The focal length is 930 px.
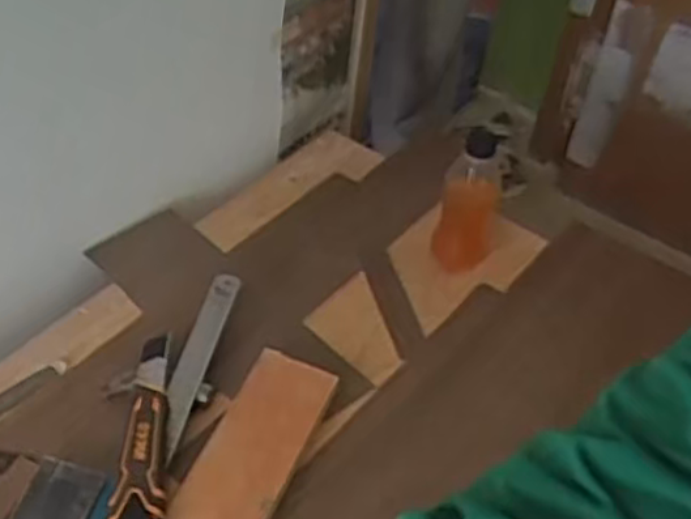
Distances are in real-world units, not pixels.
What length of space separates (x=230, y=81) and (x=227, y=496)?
464 millimetres

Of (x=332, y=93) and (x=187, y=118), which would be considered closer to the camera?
(x=187, y=118)

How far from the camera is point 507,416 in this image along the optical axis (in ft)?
3.027

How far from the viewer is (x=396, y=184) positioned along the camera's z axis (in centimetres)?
112.1

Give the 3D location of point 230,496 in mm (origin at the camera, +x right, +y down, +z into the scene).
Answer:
(-97, 200, 782)

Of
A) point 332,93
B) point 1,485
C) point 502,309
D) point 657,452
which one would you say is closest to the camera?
point 657,452

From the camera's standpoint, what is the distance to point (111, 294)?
0.939 meters

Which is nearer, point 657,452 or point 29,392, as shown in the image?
point 657,452

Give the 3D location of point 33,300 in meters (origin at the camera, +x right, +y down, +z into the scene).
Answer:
(-0.344, 0.045, 1.001)

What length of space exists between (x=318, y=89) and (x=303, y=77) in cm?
4.3

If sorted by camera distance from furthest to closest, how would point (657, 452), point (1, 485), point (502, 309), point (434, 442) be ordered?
point (502, 309)
point (434, 442)
point (1, 485)
point (657, 452)

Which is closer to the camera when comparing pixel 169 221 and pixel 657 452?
pixel 657 452

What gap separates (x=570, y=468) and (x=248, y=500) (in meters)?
0.459

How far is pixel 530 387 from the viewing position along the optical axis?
943mm

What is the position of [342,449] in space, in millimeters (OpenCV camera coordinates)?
(-3, 171, 851)

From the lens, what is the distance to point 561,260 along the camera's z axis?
1.011 m

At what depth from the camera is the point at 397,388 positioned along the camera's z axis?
2.981 feet

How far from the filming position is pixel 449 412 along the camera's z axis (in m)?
0.911

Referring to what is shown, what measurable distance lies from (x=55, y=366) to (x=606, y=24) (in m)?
1.340

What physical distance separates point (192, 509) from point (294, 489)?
0.312ft

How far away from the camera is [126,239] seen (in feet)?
3.288

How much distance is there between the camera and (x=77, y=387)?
2.768ft

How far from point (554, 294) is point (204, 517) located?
1.464ft
